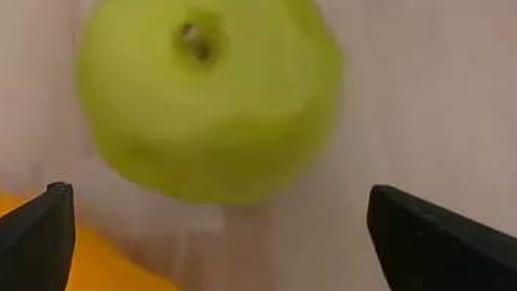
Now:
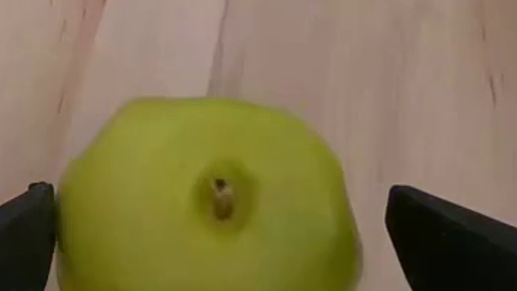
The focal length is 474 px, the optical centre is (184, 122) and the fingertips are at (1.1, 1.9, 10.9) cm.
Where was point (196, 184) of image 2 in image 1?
[172, 34]
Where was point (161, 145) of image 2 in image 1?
[142, 16]
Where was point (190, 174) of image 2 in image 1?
[166, 28]
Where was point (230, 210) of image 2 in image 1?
[206, 49]
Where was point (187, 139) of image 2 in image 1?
[162, 3]
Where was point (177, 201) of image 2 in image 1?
[160, 52]
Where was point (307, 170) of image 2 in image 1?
out of view
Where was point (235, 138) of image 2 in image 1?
out of view
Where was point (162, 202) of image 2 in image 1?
[148, 56]
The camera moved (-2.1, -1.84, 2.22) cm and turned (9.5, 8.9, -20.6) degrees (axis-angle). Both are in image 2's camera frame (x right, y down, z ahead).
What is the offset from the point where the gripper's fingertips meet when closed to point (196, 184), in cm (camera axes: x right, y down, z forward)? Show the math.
Same point in image 1: (172, 34)
Lens distortion: small
Corrected for the turn = (172, 34) rotated by (-9.5, -8.9, 20.6) degrees = (118, 100)
Parallax in y = 100 - 184 = -84 px
Pixels from centre = 100 - 122 = -22 px
Depth = (focal length · move down - pixels from centre · move ahead) / parallax = (474 · (-1.84) - (-22) · 2.22) / (-84) = (-872.16 - (-48.84)) / (-84) = -823.32 / (-84) = 9.8 cm
Right of the camera = (x - centre x) · depth / focal length = (196 - 184) · 9.8 / 474 = 0.2 cm
Down from the camera = (y - centre y) · depth / focal length = (184 - 122) · 9.8 / 474 = 1.3 cm
From the fingertips = (right, down, depth) - fingertips = (0.2, 1.3, 9.8) - (1.1, 1.9, 10.9) = (-0.9, -0.6, -1.1) cm
Between the fingers? yes
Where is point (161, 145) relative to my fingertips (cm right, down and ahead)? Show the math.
Same point in image 1: (142, 16)
Lens distortion: small
Corrected for the turn = (142, 16) rotated by (-9.5, -8.9, 20.6) degrees = (96, 73)
Parallax in y = 73 - 145 = -72 px
Pixels from centre = 73 - 122 = -49 px
Depth = (focal length · move down - pixels from centre · move ahead) / parallax = (474 · (-1.84) - (-49) · 2.22) / (-72) = (-872.16 - (-108.78)) / (-72) = -763.38 / (-72) = 10.6 cm
Right of the camera = (x - centre x) · depth / focal length = (161 - 184) · 10.6 / 474 = -0.5 cm
Down from the camera = (y - centre y) · depth / focal length = (145 - 122) · 10.6 / 474 = 0.5 cm
From the fingertips = (right, down, depth) - fingertips = (-0.5, 0.5, 10.6) - (1.1, 1.9, 10.9) = (-1.6, -1.4, -0.3) cm
Between the fingers? maybe
